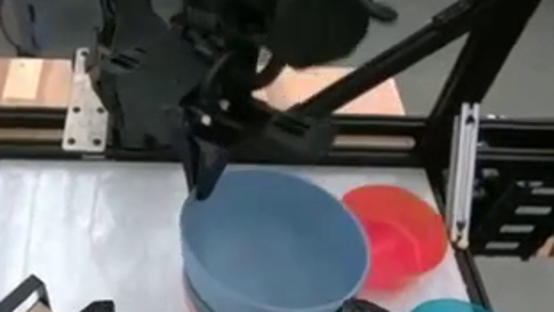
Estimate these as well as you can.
Would you say the spot at pixel (173, 55) sits under 58 cm away from the camera? Answer yes or no. -> Yes.
Let me know the depth of the spot at pixel (332, 105). In cm, please. -> About 66.2 cm.
Which has the larger distance to the camera, the spot at pixel (235, 110) or the spot at pixel (160, 279)? -> The spot at pixel (160, 279).
Tell which is farther away: the spot at pixel (11, 254) or the spot at pixel (347, 167). -> The spot at pixel (347, 167).
Checking: how far is the spot at pixel (75, 117) from my camera right now in cm? -> About 67.8 cm.
Next, the distance between the spot at pixel (11, 254) and the spot at pixel (75, 117). In cm, please. -> About 19.3 cm.
From the spot at pixel (332, 105), how far is the spot at pixel (235, 110) in cm? -> About 27.3 cm.
